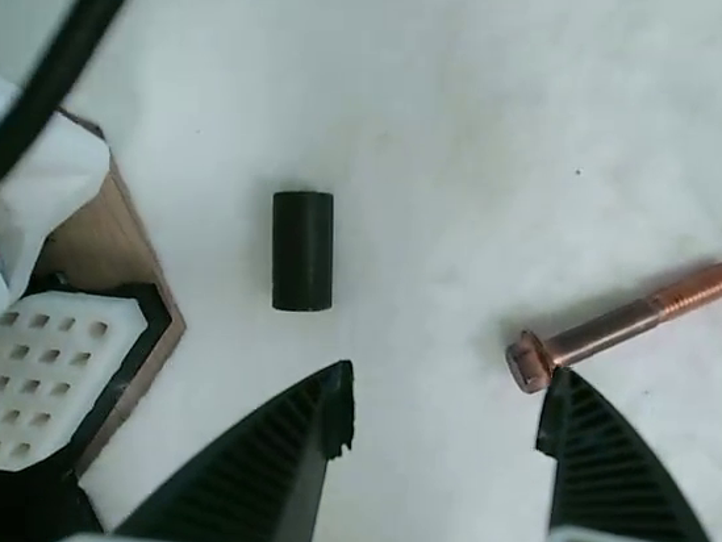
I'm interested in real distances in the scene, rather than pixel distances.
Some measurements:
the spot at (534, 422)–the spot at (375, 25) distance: 13 centimetres
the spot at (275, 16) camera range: 18 centimetres
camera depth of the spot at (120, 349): 18 centimetres
